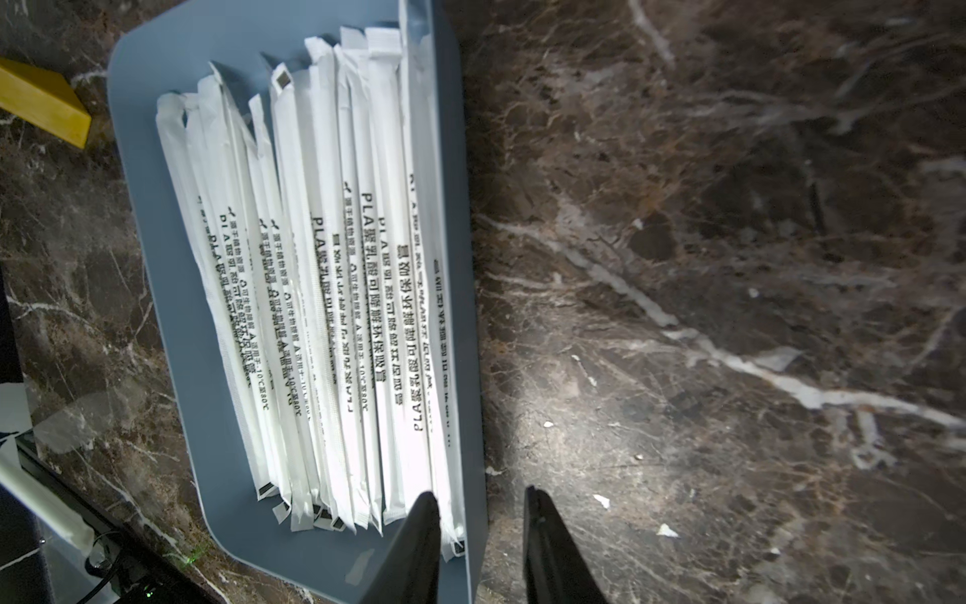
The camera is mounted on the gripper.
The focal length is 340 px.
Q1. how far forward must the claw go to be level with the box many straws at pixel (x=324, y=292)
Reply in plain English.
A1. The fingertips would draw even with the box many straws at pixel (x=324, y=292) after a forward move of 0.108 meters.

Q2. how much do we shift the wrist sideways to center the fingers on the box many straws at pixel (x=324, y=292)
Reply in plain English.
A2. Taken left-right from the claw, the box many straws at pixel (x=324, y=292) are located 0.086 meters left.

